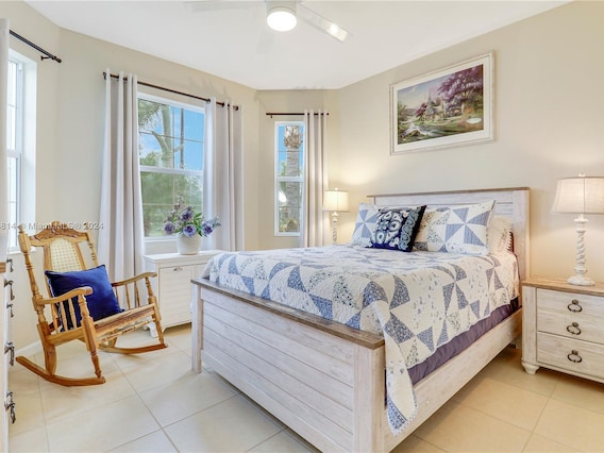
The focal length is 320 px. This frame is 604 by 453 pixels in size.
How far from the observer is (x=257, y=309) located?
1.76m

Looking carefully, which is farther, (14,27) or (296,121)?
(296,121)

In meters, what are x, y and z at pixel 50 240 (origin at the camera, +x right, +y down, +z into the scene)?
(-1.86, 0.11, 2.40)

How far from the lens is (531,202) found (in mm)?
2556

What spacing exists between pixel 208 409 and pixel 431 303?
1349 millimetres

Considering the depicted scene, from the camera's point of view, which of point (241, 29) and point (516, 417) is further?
point (241, 29)

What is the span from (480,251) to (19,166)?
3.58 metres

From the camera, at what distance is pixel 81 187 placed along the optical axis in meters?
2.89

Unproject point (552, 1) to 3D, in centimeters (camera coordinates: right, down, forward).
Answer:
(190, -170, 239)

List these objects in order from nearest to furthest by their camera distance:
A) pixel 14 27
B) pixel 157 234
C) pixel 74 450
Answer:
pixel 74 450 → pixel 14 27 → pixel 157 234

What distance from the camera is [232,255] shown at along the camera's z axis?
218cm

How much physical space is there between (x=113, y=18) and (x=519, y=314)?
159 inches

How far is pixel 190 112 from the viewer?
12.0 feet

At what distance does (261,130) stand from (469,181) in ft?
8.22

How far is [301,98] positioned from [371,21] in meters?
1.54

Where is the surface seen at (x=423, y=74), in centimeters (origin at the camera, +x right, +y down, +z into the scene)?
(123, -152, 320)

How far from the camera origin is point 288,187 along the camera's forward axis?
13.8 feet

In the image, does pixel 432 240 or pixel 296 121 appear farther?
pixel 296 121

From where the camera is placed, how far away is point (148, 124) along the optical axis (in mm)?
3374

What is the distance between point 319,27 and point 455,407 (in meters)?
2.59

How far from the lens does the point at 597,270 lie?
89.5 inches

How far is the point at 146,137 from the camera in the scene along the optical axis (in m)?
3.37

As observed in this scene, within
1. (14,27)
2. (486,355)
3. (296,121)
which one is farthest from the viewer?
(296,121)
